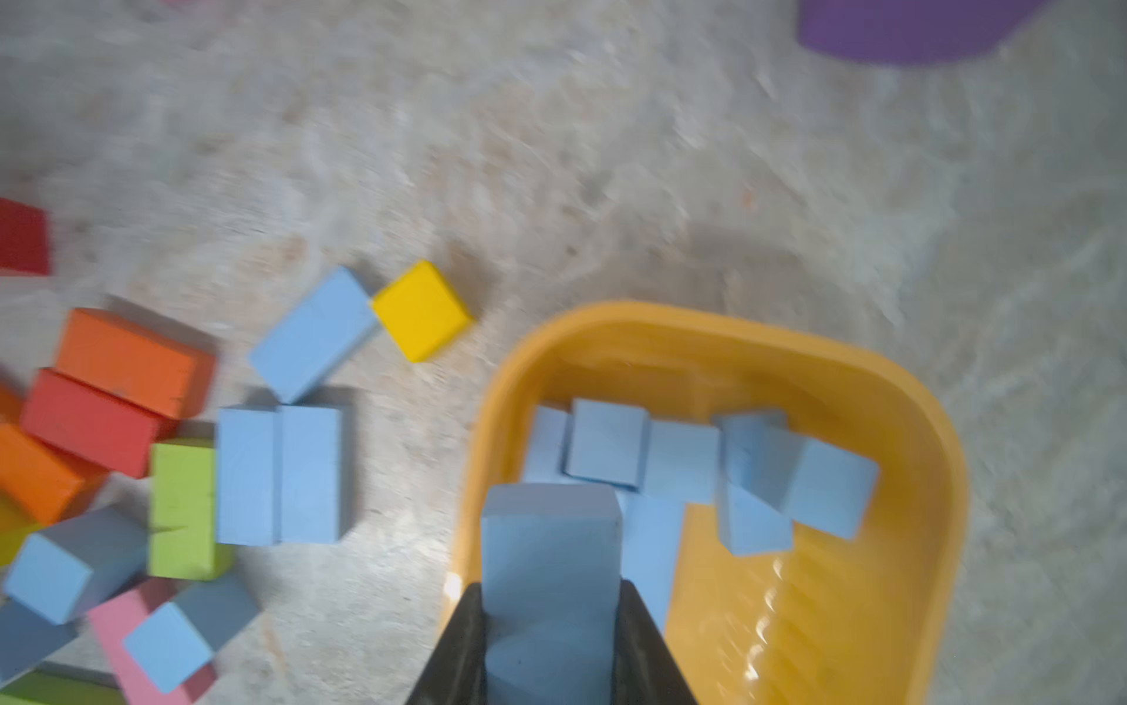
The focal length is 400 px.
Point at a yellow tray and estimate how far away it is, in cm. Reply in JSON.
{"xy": [816, 623], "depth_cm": 17.4}
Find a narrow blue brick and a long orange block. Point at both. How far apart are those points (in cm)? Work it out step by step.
Narrow blue brick: pixel (319, 333), depth: about 18.2 cm
Long orange block: pixel (115, 356), depth: about 18.4 cm
Difference across the image: about 9.7 cm
Depth difference = 18.4 - 18.2 = 0.2 cm
Straight-line distance = sqrt(difference across the image^2 + depth difference^2) = sqrt(9.7^2 + 0.2^2) = 9.7 cm
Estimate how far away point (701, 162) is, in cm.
19.1
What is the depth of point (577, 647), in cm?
8.2
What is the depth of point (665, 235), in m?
0.192
